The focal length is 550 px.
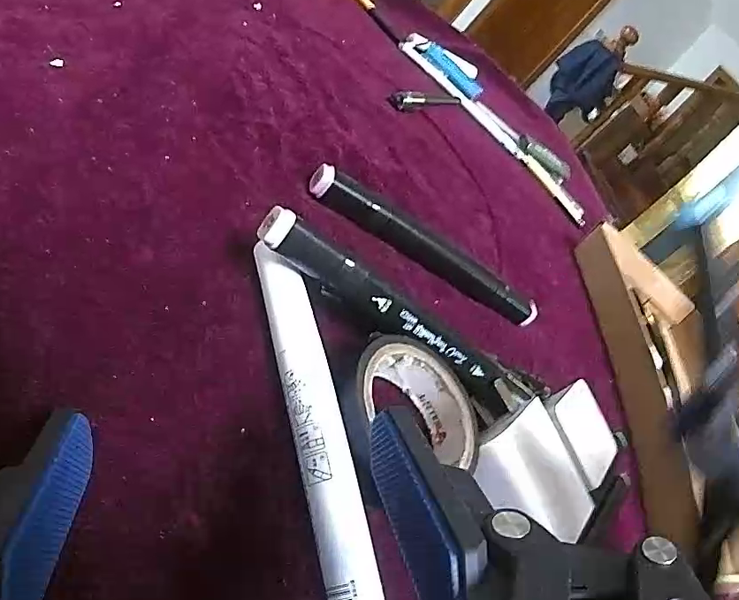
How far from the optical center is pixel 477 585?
7.7 cm

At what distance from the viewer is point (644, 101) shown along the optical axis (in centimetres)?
333.0

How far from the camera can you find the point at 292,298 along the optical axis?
0.172 metres

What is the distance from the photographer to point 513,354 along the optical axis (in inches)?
11.06

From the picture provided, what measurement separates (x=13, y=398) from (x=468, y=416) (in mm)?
148

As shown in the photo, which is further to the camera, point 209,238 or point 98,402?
point 209,238

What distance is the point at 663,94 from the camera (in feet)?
9.907

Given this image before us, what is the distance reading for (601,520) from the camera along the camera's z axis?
0.234 metres

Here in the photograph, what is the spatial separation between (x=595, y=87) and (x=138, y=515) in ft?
11.104

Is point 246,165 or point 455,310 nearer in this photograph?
point 246,165

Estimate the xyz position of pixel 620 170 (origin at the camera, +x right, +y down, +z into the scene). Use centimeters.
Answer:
(175.6, -82.6, 337.0)

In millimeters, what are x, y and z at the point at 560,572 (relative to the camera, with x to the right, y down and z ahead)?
(33, 42, 76)

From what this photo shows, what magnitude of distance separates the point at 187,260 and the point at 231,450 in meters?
0.063

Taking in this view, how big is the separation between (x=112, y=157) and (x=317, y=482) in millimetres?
125

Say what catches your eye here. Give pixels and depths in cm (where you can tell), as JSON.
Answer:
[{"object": "tape roll", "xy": [412, 397]}, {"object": "wooden tray", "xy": [624, 313], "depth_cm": 38.7}, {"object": "white marker", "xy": [323, 436], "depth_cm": 14.9}]

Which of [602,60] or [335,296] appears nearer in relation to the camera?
[335,296]

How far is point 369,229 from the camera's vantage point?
0.245 metres

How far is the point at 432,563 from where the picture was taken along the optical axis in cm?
8.5
